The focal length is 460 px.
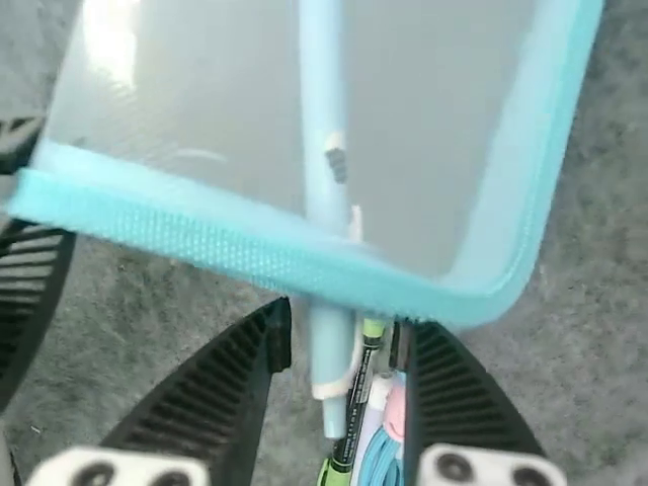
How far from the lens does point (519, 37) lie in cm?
17.6

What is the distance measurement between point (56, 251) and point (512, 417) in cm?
11.9

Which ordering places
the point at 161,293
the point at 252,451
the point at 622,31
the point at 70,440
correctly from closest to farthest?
the point at 252,451 < the point at 622,31 < the point at 161,293 < the point at 70,440

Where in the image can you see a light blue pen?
(322, 152)

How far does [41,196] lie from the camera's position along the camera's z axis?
117 mm

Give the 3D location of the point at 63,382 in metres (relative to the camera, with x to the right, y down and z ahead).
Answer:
(-0.130, 0.067, 0.220)

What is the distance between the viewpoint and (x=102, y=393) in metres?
0.222

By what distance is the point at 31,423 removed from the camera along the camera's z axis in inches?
8.95

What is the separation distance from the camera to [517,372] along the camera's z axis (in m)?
0.218

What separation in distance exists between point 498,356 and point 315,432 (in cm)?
9.7

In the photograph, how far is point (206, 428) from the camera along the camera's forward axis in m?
0.085

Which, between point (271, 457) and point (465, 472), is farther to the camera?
point (271, 457)

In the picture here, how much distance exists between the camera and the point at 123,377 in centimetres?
21.9

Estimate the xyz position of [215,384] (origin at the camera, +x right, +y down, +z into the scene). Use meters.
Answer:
(-0.025, 0.029, 0.096)

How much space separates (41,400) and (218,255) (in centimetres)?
16.7

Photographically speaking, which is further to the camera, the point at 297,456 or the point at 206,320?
the point at 297,456

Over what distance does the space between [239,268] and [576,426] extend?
0.197 metres

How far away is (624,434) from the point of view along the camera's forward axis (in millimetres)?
227
